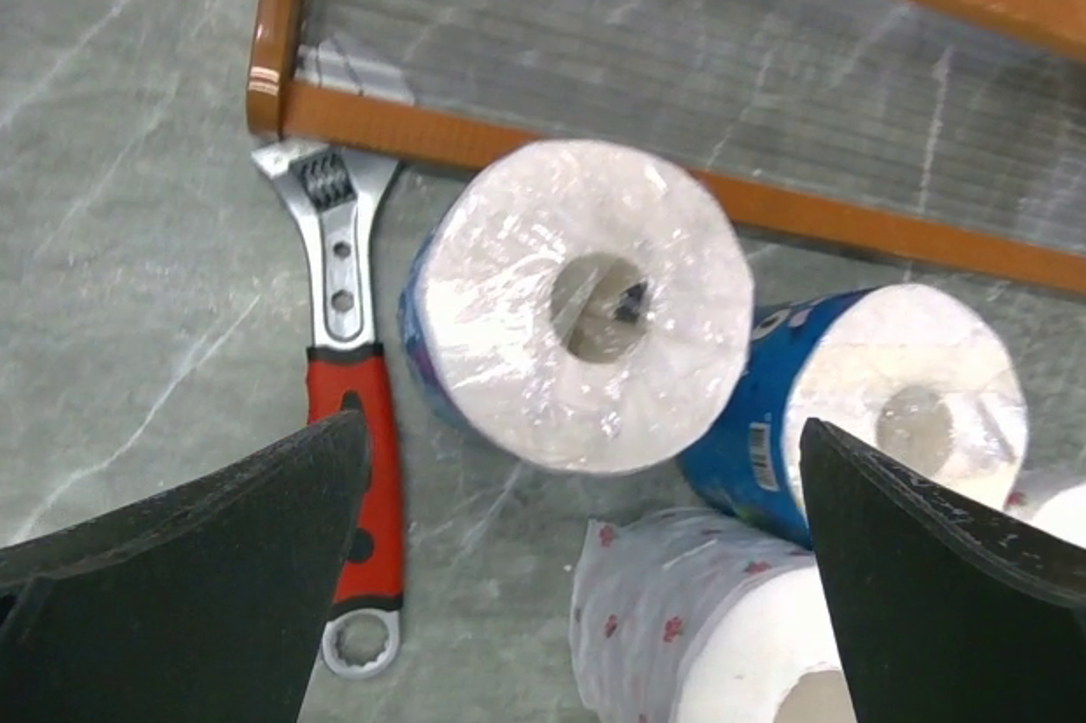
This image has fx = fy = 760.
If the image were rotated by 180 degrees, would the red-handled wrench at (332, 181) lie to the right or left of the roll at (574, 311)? Right.
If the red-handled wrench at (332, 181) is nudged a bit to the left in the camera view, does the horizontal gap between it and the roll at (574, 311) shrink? No.
